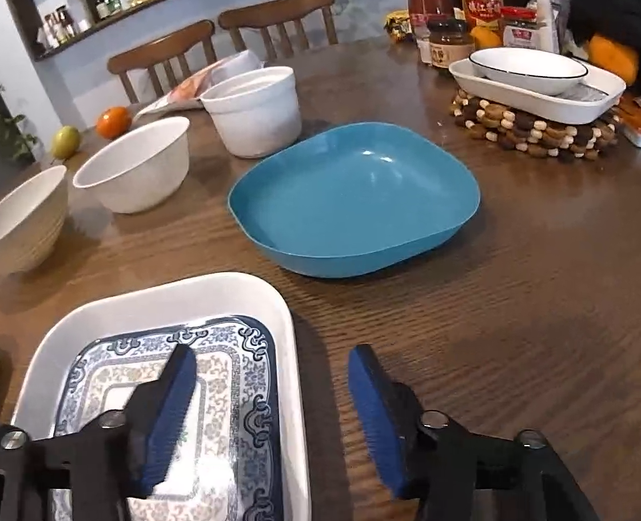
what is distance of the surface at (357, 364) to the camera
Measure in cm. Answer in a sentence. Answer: I'd say 11.0 cm.
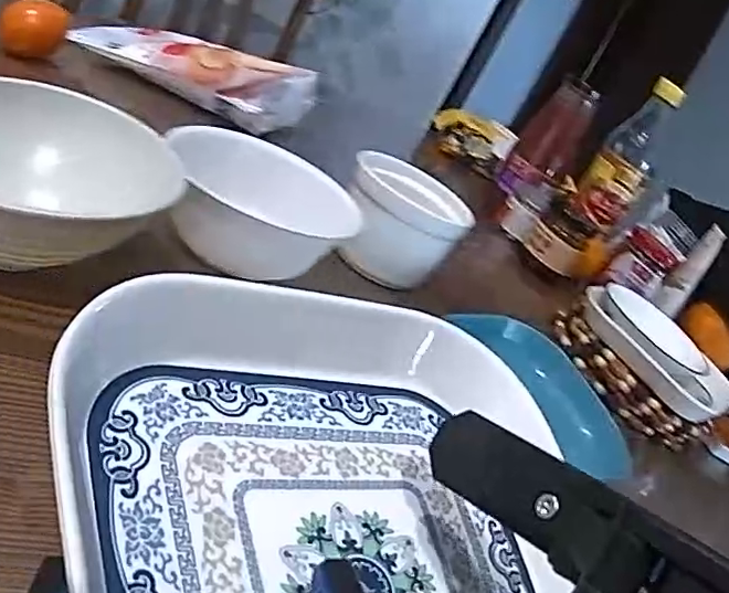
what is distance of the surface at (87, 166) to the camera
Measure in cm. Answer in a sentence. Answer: I'd say 31.3 cm.
